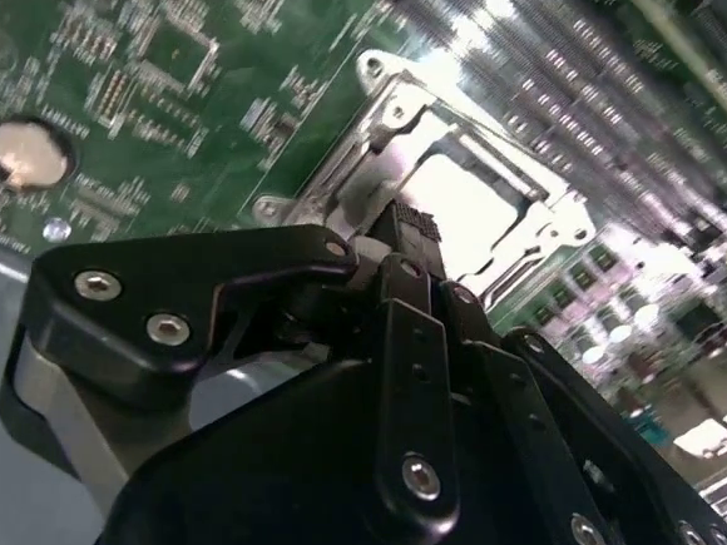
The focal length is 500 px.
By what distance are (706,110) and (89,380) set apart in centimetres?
18.3

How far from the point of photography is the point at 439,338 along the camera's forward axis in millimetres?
98

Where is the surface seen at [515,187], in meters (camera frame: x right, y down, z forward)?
(0.050, -0.028, 0.163)

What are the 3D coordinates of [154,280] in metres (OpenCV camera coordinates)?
(-0.034, 0.001, 0.080)

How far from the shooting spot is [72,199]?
16.0 cm

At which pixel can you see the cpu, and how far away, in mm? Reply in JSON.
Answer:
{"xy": [473, 201], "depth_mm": 160}

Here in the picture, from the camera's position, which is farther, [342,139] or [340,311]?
[342,139]

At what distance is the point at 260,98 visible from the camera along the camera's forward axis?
0.14 meters

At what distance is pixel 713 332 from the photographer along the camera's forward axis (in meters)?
0.20

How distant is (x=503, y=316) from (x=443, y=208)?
0.202ft

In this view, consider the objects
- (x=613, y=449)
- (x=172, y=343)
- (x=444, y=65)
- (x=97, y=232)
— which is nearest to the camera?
(x=172, y=343)

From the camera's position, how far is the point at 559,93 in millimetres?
147

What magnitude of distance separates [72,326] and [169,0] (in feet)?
0.33

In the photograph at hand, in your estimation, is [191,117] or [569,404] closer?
[569,404]

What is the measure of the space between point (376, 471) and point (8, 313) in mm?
150

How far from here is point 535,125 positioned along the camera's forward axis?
0.502ft

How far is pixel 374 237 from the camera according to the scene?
0.16m

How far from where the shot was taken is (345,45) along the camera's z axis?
13.8 cm
